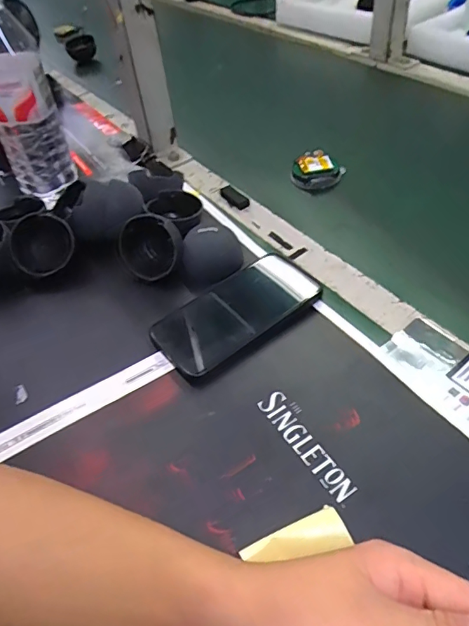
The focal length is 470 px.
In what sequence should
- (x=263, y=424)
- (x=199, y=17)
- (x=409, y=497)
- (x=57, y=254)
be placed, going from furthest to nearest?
(x=199, y=17), (x=57, y=254), (x=263, y=424), (x=409, y=497)

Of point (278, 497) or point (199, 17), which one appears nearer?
point (278, 497)

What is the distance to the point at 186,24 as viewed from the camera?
0.951 metres

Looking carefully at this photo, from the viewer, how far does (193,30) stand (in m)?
0.968

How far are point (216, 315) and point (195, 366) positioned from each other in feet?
0.180

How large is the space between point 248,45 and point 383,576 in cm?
103.5

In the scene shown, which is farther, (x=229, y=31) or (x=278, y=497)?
(x=229, y=31)

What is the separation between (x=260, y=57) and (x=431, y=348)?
0.830m

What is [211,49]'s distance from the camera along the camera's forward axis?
0.998 m

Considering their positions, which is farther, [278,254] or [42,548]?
[278,254]

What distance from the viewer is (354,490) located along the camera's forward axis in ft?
1.013

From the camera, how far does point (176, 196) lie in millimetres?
513

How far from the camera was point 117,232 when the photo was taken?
0.456 metres

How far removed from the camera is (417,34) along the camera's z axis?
80.4 cm

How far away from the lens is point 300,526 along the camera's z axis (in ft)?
0.921

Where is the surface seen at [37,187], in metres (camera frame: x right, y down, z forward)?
(-0.226, -0.143, 0.544)

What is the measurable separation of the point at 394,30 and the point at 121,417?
29.73 inches

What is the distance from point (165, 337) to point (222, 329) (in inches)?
1.91

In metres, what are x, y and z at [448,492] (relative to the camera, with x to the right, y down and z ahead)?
(0.135, 0.114, 0.301)

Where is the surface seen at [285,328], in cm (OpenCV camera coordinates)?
(4.3, 1.3, 40.4)

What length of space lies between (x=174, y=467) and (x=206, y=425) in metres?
0.037

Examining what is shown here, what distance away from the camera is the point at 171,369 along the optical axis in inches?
15.21

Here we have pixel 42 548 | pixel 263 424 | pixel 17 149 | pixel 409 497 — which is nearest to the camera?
pixel 42 548
